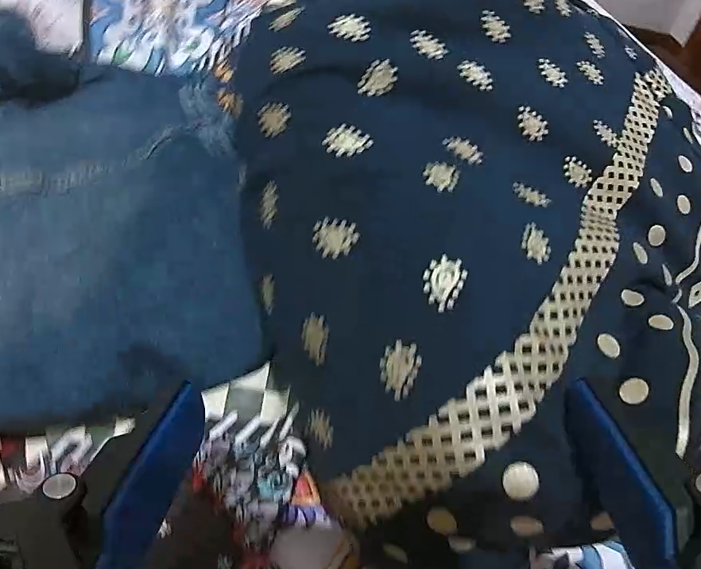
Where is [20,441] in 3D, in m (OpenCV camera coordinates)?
(-0.158, 0.077, 0.184)

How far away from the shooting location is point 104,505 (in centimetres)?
6.8

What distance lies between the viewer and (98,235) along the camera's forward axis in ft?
0.733

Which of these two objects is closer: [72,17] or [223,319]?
[223,319]

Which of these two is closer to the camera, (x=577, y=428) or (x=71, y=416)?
(x=577, y=428)

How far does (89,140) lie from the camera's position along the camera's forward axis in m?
0.265

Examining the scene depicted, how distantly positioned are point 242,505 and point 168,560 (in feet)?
0.109

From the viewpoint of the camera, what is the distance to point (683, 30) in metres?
1.562

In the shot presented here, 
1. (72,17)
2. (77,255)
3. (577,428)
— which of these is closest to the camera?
(577,428)

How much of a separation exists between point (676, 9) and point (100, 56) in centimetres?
224.0

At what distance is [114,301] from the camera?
205 millimetres

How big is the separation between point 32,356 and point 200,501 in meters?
0.106

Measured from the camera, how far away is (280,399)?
0.590ft

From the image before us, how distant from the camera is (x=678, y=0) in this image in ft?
4.799

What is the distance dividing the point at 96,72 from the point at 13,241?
168 mm

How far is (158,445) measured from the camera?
3.49 inches

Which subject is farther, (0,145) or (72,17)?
(72,17)

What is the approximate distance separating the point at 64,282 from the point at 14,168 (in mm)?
92

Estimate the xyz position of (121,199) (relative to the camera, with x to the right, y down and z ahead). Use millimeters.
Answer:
(-124, -44, 240)

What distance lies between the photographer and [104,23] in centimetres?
30.9

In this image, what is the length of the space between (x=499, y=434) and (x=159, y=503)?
0.246 feet

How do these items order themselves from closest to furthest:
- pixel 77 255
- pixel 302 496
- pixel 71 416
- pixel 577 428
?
pixel 577 428
pixel 302 496
pixel 71 416
pixel 77 255

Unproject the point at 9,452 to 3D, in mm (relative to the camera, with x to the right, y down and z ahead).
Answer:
(-165, 83, 183)
